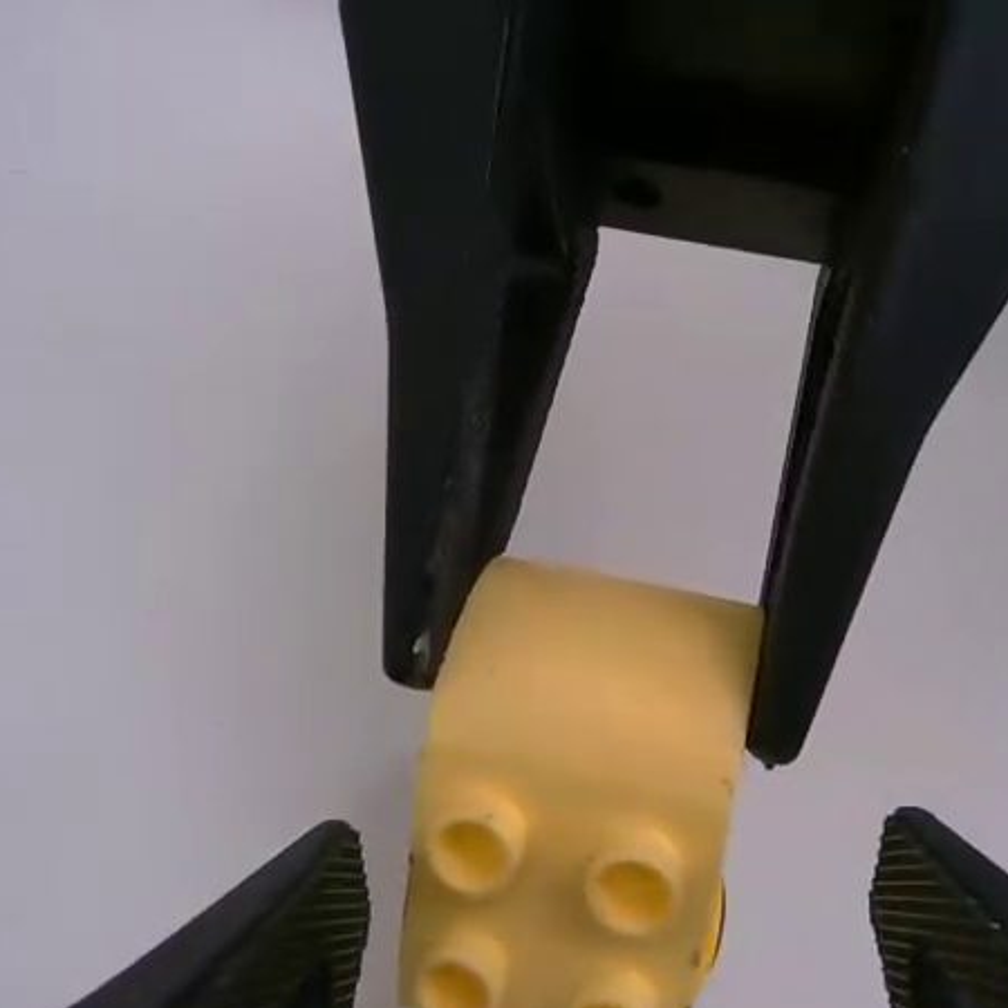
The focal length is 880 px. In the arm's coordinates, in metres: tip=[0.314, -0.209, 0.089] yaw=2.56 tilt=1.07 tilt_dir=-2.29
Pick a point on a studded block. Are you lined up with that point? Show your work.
Studded block: at (579, 776)
Spot straight below the gripper: (624, 863)
Error right in the image: about -0.008 m
Error up in the image: about 0.003 m
Image right, in the arm's axes = (cos(yaw), sin(yaw)) = (cos(2.56), sin(2.56)) = (-0.836, 0.549)
Image up, in the arm's axes = (-sin(yaw), cos(yaw)) = (-0.549, -0.836)
Move = error right * image right + error up * image up = -0.008 * (-0.836, 0.549) + 0.003 * (-0.549, -0.836) = (0.005, -0.007) m
New position = tip + move = (0.314, -0.209) + (0.005, -0.007) = (0.319, -0.216) m
Length of the move = sqrt(0.005^2 + (-0.007)^2) = 0.009 m
Lined up (within 0.02 m)? 0.009 < 0.02, so yes
